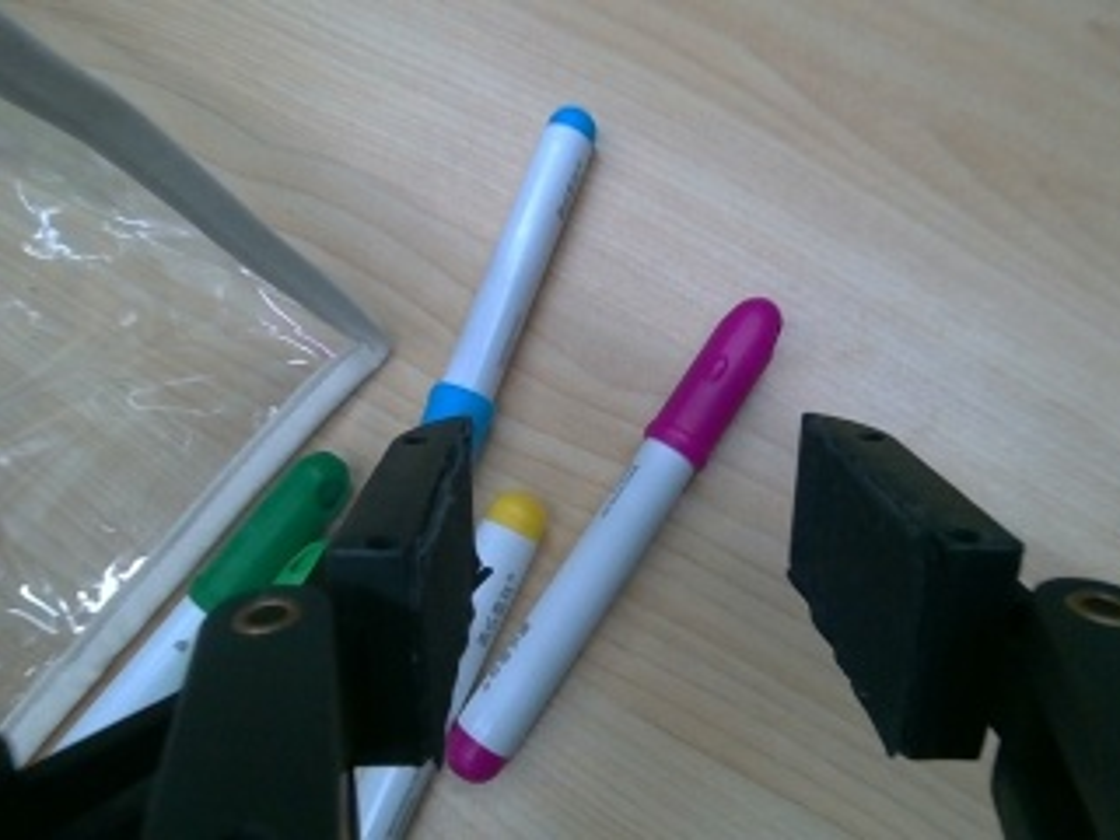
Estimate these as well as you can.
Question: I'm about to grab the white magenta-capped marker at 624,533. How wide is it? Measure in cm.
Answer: 1.3 cm

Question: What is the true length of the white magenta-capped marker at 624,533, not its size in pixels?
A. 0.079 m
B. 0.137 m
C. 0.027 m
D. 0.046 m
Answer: B

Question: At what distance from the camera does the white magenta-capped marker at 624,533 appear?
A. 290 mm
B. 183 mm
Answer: B

